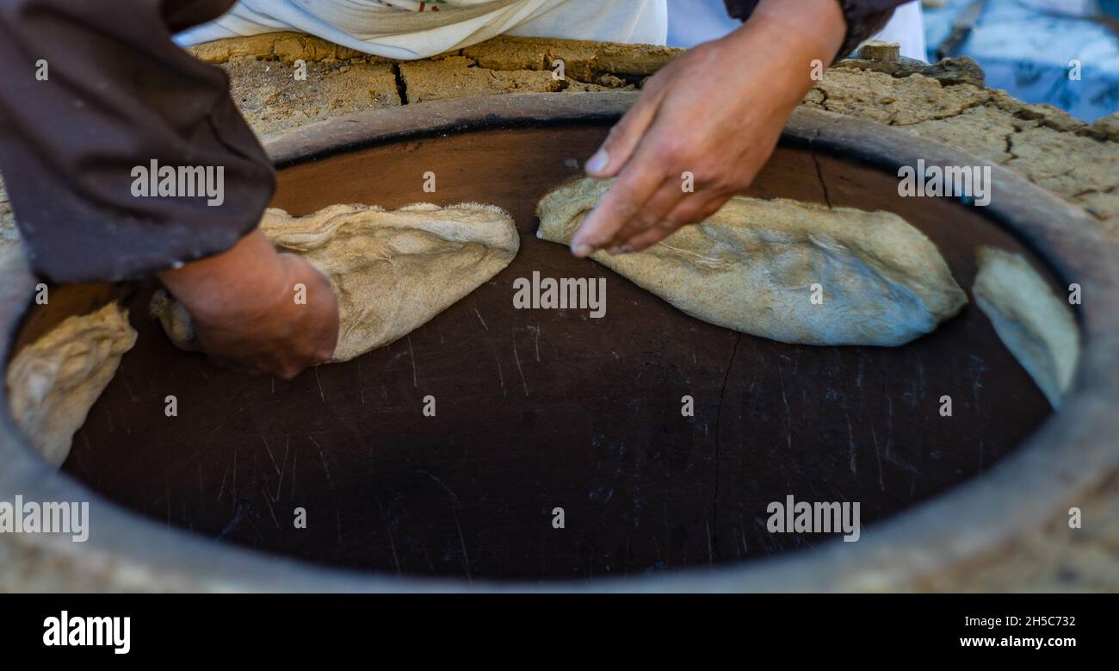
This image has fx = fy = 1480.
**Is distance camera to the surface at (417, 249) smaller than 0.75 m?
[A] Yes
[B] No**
B

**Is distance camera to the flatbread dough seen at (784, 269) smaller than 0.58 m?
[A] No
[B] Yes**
A

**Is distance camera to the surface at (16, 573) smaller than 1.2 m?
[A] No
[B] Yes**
B

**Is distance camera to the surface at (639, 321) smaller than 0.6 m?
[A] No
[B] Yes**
A

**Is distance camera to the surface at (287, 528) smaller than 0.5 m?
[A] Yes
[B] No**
B

